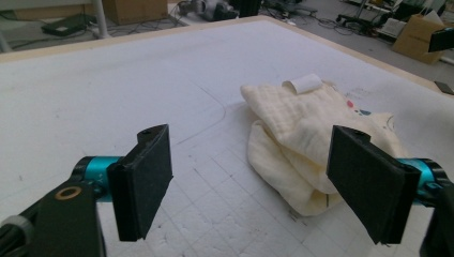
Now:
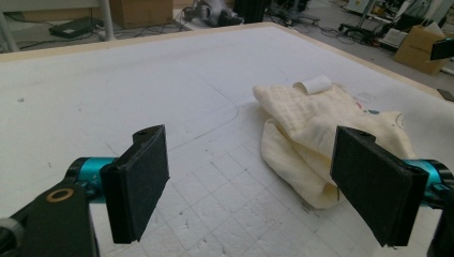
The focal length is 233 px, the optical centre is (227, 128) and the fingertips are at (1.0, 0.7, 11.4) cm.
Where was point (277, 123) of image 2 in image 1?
[265, 125]
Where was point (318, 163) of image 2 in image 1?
[306, 168]
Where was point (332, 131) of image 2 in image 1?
[321, 134]
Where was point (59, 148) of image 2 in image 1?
[32, 159]
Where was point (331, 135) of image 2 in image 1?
[319, 139]
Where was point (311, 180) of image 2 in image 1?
[298, 186]
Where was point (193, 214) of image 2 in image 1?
[172, 227]
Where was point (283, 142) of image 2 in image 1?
[270, 146]
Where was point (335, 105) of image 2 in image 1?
[324, 106]
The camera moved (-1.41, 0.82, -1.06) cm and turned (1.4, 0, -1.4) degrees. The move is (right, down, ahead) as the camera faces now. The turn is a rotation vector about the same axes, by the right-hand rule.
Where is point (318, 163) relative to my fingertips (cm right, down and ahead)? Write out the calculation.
Same point in image 1: (306, 168)
Lens distortion: small
Without the rotation = (306, 168) rotated by (-1.4, 0, 1.4) degrees = (305, 176)
Parallax in x = 305 - 318 = -13 px
Pixels from centre = 305 - 227 = 78 px
Depth = (focal length * move right - pixels from centre * move ahead) / parallax = (233 * (-1.41) - 78 * (-1.06)) / (-13) = (-328.53 - (-82.68)) / (-13) = -245.85 / (-13) = 18.9 cm
Right of the camera = (x - centre x) * depth / focal length = (318 - 227) * 18.9 / 233 = 7.4 cm
Down from the camera = (y - centre y) * depth / focal length = (163 - 128) * 18.9 / 233 = 2.8 cm
Offset = (right, down, depth) - fingertips = (7.4, 2.8, 18.9) - (1.0, 0.7, 11.4) = (6.4, 2.1, 7.5) cm
If I closed now, would that point be between the fingertips? no
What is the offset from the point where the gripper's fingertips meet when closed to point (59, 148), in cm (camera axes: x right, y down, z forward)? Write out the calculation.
Same point in image 1: (32, 159)
Lens distortion: small
Without the rotation = (32, 159) rotated by (-1.4, 0, 1.4) degrees = (31, 160)
Parallax in x = 31 - 59 = -28 px
Pixels from centre = 31 - 227 = -196 px
Depth = (focal length * move right - pixels from centre * move ahead) / parallax = (233 * (-1.41) - (-196) * (-1.06)) / (-28) = (-328.53 - 207.76) / (-28) = -536.29 / (-28) = 19.2 cm
Right of the camera ≈ -14.0 cm
Down from the camera ≈ 1.6 cm
Offset = (right, down, depth) - fingertips = (-14.0, 1.6, 19.2) - (1.0, 0.7, 11.4) = (-15.0, 0.9, 7.8) cm
If I closed now, would that point be between the fingertips? no
